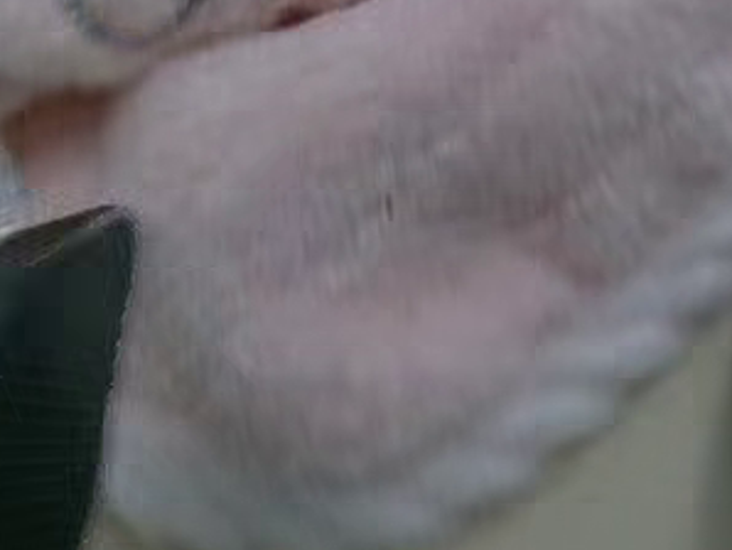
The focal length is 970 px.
- depth of pixel <381, 413>
A) 9 cm B) 16 cm C) 5 cm
- A
- How far from the camera would you say pixel <146, 524> is?
A) 20 cm B) 9 cm C) 5 cm
- B
- Looking at this photo, what's the depth of pixel <254, 534>?
A) 3 cm B) 5 cm C) 9 cm D) 2 cm
- C
- From where this photo was taken, how far away is pixel <418, 251>?
A) 9 cm B) 17 cm
- A
- How far would I have to move to get from pixel <455, 197> to pixel <381, 413> in a straight line?
A) 1 cm B) 2 cm
- B
- how far apart pixel <418, 251> and pixel <337, 52>
A) 2 cm B) 4 cm
- A
